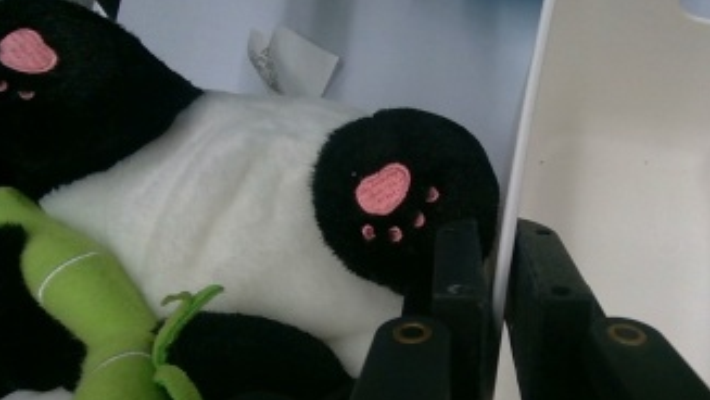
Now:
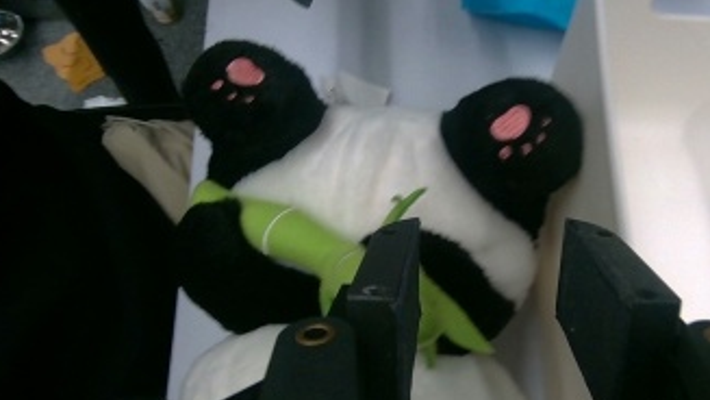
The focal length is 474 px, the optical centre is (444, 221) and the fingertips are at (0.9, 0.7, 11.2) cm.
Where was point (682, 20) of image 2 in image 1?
out of view
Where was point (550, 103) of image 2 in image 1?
[444, 168]
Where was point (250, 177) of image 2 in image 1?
[63, 190]
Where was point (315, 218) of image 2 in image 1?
[120, 271]
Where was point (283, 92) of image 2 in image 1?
[86, 86]
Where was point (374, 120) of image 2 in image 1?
[237, 132]
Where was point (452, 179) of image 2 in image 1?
[316, 241]
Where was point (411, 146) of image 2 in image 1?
[275, 181]
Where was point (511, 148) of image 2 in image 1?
[375, 229]
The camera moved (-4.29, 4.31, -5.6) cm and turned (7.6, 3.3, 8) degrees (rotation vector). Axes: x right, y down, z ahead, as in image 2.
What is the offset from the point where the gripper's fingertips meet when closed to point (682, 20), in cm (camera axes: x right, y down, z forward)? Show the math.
In image 1: out of view, so can't triangulate
Estimated depth ≈ 23.5 cm
Right of the camera ≈ 11.9 cm
Down from the camera ≈ -10.1 cm
Offset = (right, down, depth) - fingertips = (11.9, -10.1, 23.5) - (0.9, 0.7, 11.2) = (11.0, -10.8, 12.3) cm
Between the fingers? no
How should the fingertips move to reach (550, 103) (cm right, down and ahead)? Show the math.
In image 1: (444, 168)
Lens distortion: small
With the camera's turn undone = (444, 168) rotated by (-7.6, -3.3, -8) degrees = (414, 233)
Shift in x = 414 - 550 = -136 px
Pixels from centre = 414 - 444 = -30 px
Depth = (focal length · move right - pixels from centre · move ahead) / shift = (474 · (-4.29) - (-30) · (-5.6)) / (-136) = (-2033.46 - 168) / (-136) = -2201.46 / (-136) = 16.2 cm
Right of the camera = (x - centre x) · depth / focal length = (550 - 444) · 16.2 / 474 = 3.6 cm
Down from the camera = (y - centre y) · depth / focal length = (103 - 221) · 16.2 / 474 = -4.0 cm
Offset = (right, down, depth) - fingertips = (3.6, -4.0, 16.2) - (0.9, 0.7, 11.2) = (2.7, -4.7, 5.0) cm
Between the fingers? no
